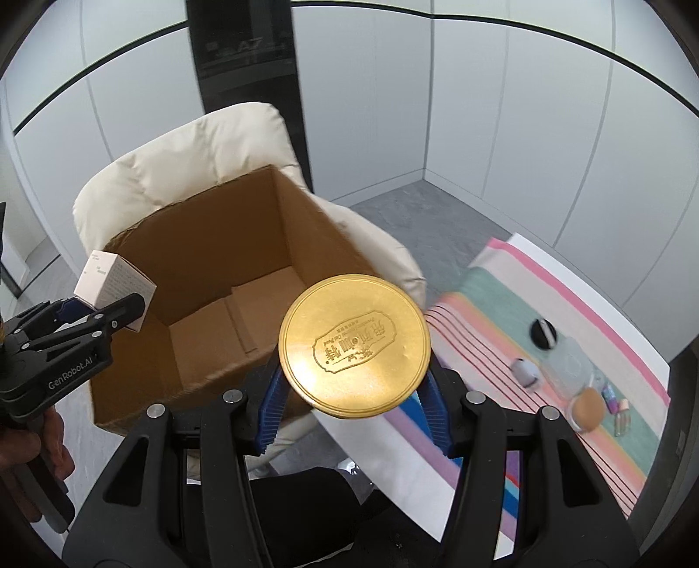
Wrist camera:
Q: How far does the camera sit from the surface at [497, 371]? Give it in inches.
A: 12.6 in
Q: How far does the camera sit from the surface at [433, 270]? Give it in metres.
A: 1.082 m
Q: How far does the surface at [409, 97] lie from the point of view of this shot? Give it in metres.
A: 1.132 m
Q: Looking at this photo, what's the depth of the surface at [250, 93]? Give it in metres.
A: 0.762 m
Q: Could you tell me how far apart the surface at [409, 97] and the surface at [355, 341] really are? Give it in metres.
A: 1.421 m
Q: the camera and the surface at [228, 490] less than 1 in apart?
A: no
